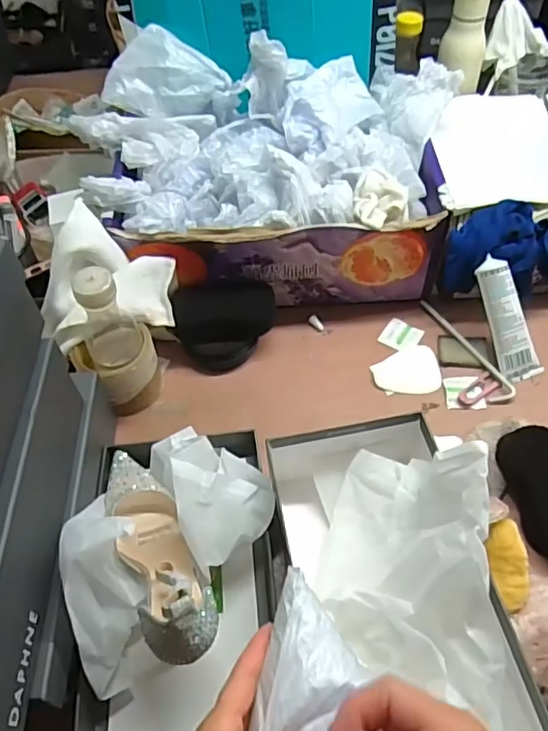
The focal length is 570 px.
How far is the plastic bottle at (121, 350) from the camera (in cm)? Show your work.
Endpoints: (72, 278), (155, 401)
Actual size ≈ 16.0 cm
Size in the image = √((155 - 72)² + (401 - 278)²) = 148 px
Depth = focal length × actual size / size in the image = 570 × 16.0 / 148 = 61.6 cm
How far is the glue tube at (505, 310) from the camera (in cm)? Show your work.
Endpoints: (487, 256), (527, 378)
Actual size ≈ 15.2 cm
Size in the image = √((527 - 487)² + (378 - 256)²) = 128 px
Depth = focal length × actual size / size in the image = 570 × 15.2 / 128 = 67.7 cm
